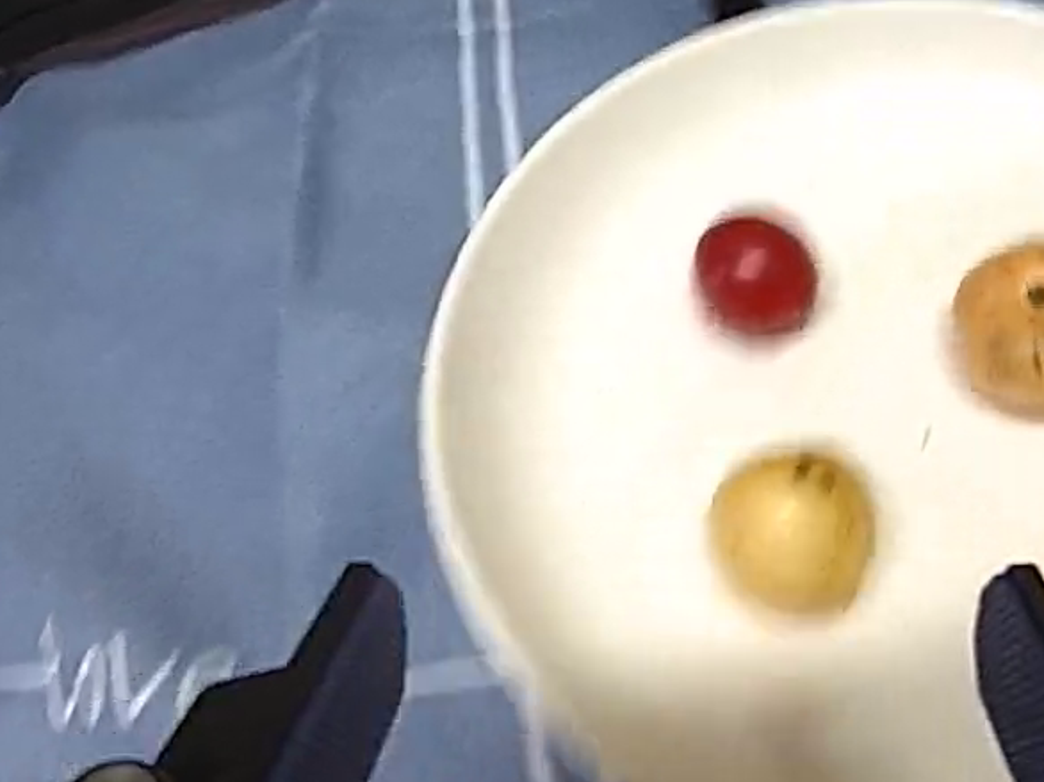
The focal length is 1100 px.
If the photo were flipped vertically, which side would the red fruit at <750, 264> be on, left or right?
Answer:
Right.
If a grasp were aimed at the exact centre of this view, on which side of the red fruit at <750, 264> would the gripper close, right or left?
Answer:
Left.
